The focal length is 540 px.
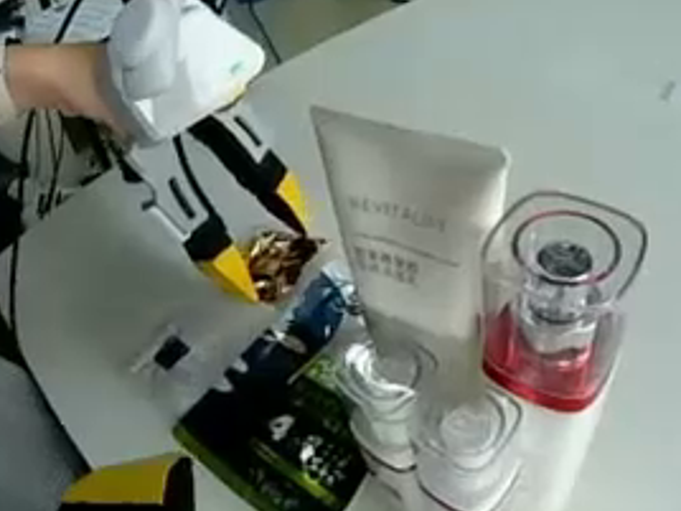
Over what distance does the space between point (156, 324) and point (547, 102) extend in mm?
404

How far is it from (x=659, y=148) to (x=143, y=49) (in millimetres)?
406

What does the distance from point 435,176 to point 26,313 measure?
15.80 inches

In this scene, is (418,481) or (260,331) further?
(260,331)

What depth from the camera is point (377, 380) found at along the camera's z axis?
159 millimetres

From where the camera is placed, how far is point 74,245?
451 mm

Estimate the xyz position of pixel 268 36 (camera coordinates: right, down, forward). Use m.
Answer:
(-0.441, -1.184, 2.778)

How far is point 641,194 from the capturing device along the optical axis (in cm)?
36.0

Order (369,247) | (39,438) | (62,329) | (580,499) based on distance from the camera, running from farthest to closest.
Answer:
(62,329) > (39,438) > (580,499) > (369,247)

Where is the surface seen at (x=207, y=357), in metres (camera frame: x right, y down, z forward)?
(-0.087, 0.064, 0.332)

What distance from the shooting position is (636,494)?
0.210 meters

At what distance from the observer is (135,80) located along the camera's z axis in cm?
23.8

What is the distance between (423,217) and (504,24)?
0.621 m

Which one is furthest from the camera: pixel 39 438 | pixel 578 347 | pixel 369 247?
pixel 39 438

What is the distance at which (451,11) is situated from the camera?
717mm

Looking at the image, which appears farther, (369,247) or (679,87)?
(679,87)

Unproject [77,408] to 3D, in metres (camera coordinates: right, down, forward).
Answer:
(-0.181, 0.101, 0.319)

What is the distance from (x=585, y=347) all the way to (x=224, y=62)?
0.701 feet

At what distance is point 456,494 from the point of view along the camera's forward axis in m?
0.152

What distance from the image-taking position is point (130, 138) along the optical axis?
0.924 feet

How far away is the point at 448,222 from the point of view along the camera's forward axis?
0.136 m

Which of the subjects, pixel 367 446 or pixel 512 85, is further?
pixel 512 85

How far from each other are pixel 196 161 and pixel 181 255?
0.135 m
